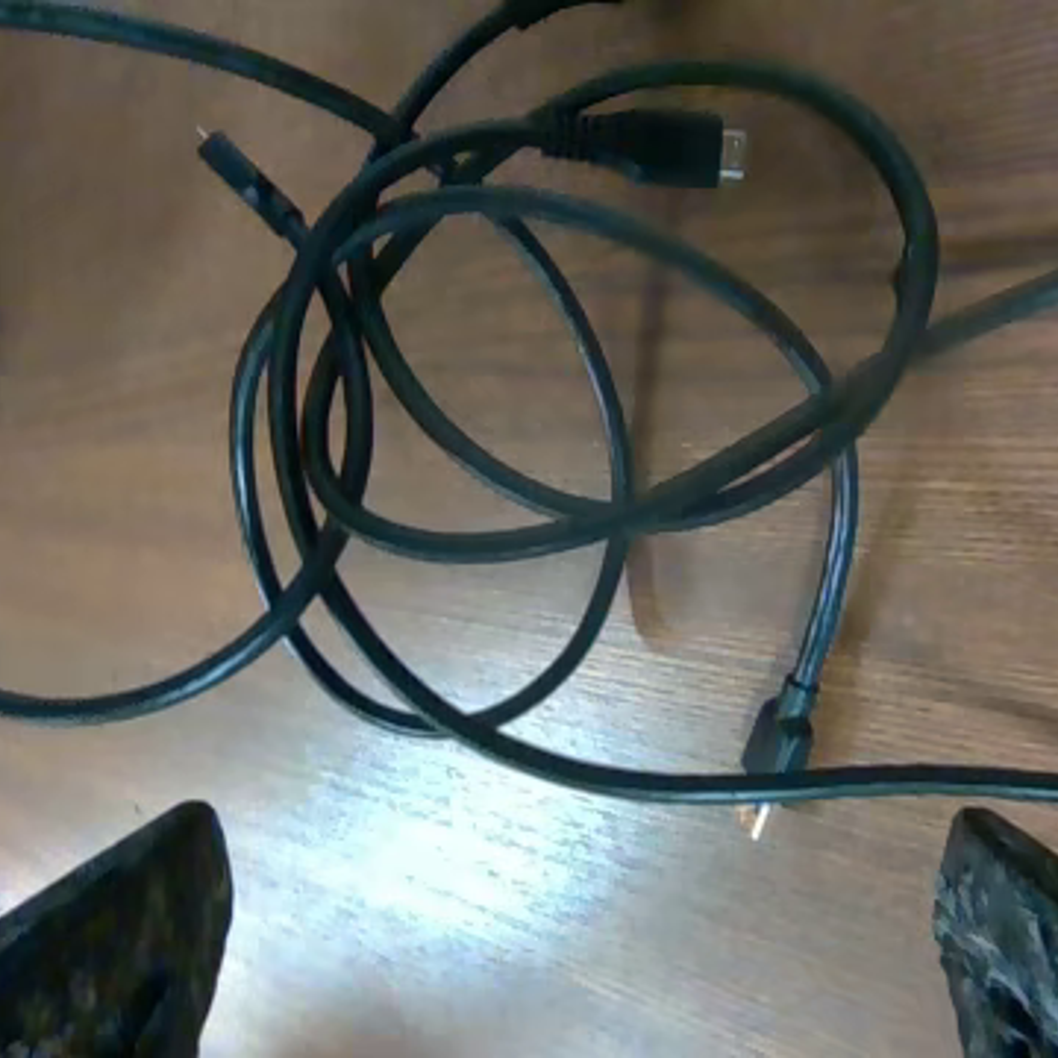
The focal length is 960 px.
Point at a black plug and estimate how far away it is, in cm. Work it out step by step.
Position in the image: (668, 148)
Edge pixels: (645, 110), (645, 183)
Apparent size = 183 - 110 = 73 px
Real size: about 1.6 cm
Distance = focal length * real size / apparent size = 960 * 1.6 / 73 = 21.0 cm
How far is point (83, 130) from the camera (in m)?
0.422
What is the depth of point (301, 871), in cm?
36.7
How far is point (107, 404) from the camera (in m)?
0.431
